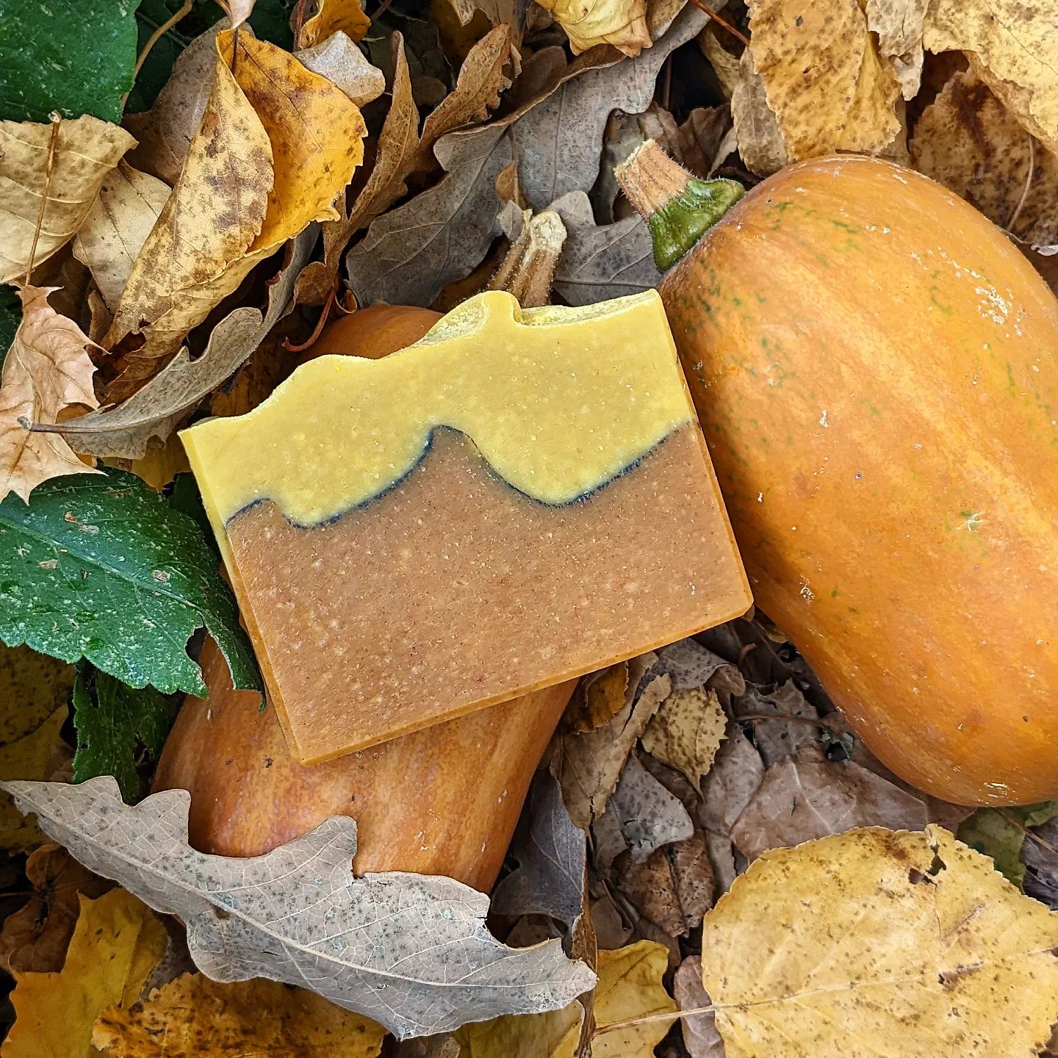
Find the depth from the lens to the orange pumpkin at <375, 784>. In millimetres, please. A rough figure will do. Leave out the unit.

284

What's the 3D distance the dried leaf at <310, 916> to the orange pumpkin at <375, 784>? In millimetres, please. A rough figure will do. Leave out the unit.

25

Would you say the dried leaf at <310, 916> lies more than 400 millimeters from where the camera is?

nope

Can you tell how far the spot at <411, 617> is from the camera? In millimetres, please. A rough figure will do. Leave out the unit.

264

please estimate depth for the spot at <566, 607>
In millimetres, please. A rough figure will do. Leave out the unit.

264

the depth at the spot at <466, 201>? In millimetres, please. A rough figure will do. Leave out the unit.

324

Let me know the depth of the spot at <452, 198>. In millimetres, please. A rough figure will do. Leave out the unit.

321

